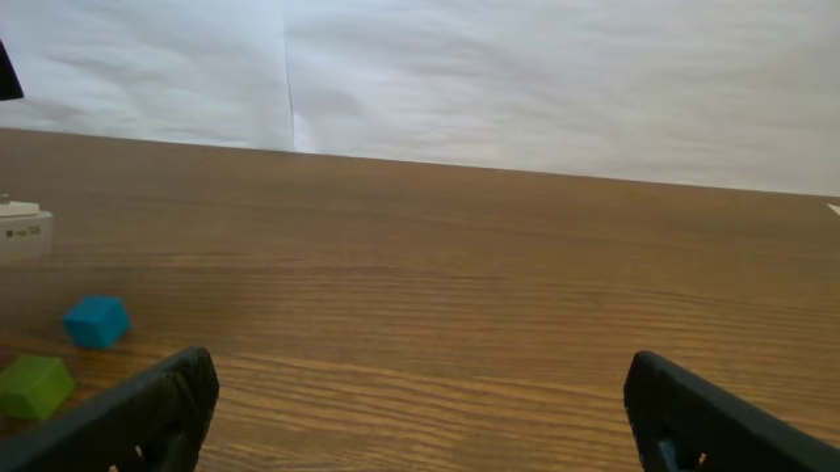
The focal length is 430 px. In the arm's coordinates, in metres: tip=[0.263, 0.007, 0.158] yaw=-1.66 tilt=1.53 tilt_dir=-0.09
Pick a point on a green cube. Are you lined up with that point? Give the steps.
Green cube: pixel (37, 384)
Where the gripper would land if it went straight down: below the picture
Error right in the picture ≈ -0.224 m
Error up in the picture ≈ 0.100 m
Picture right, in the arm's axes = (cos(yaw), sin(yaw)) = (cos(-1.66), sin(-1.66)) = (-0.089, -0.996)
Picture up, in the arm's axes = (-sin(yaw), cos(yaw)) = (0.996, -0.089)
Move = error right · picture right + error up · picture up = -0.224 · (-0.089, -0.996) + 0.100 · (0.996, -0.089) = (0.120, 0.214) m
New position = tip + move = (0.263, 0.007) + (0.120, 0.214) = (0.383, 0.221) m
Length of the move = √(0.120² + 0.214²) = 0.245 m
Lined up (within 0.02 m)? 0.245 ≥ 0.02, so no
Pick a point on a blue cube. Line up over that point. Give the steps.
Blue cube: pixel (97, 321)
Where the gripper would land if it went straight down: below the picture
Error right in the picture ≈ -0.227 m
Error up in the picture ≈ 0.157 m
Picture right, in the arm's axes = (cos(yaw), sin(yaw)) = (cos(-1.66), sin(-1.66)) = (-0.089, -0.996)
Picture up, in the arm's axes = (-sin(yaw), cos(yaw)) = (0.996, -0.089)
Move = error right · picture right + error up · picture up = -0.227 · (-0.089, -0.996) + 0.157 · (0.996, -0.089) = (0.177, 0.212) m
New position = tip + move = (0.263, 0.007) + (0.177, 0.212) = (0.440, 0.219) m
Length of the move = √(0.177² + 0.212²) = 0.276 m
Lined up before moving (within 0.02 m)? 0.276 ≥ 0.02, so no
